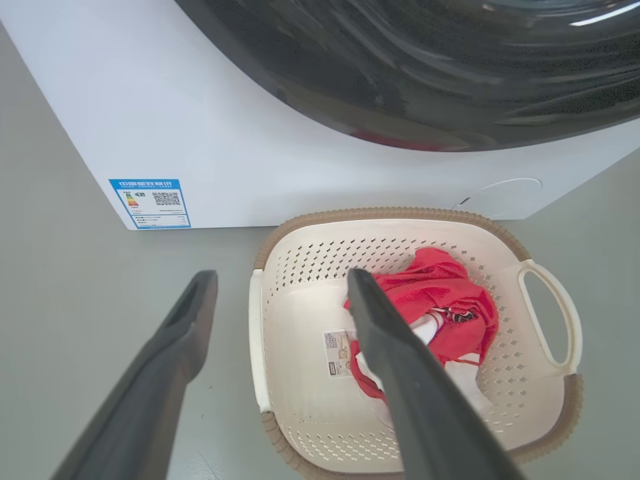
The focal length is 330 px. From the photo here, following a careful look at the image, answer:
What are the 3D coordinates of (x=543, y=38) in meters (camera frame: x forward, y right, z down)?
(0.208, 0.142, -0.128)

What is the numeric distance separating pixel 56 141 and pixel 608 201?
0.988 meters

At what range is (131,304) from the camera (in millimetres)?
390

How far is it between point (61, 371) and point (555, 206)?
0.802m

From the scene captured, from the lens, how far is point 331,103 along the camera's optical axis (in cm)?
21.6

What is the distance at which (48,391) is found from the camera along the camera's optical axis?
1.096ft

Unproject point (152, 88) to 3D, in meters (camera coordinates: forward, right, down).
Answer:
(0.213, -0.118, -0.108)

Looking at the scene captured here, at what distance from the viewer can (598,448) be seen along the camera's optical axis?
1.479 ft

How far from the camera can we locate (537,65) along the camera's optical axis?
8.56 inches

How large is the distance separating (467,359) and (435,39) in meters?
0.329

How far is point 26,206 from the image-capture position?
408mm

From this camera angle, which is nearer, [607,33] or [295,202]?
[607,33]

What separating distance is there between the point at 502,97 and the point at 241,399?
1.286 ft

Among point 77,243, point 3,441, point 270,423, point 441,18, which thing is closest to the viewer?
point 441,18

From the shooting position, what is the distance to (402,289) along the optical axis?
15.32 inches

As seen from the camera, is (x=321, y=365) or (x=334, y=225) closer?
(x=334, y=225)

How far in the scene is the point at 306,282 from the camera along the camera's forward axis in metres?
0.427

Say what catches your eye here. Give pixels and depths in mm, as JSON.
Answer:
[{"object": "basket", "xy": [296, 333], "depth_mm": 414}]
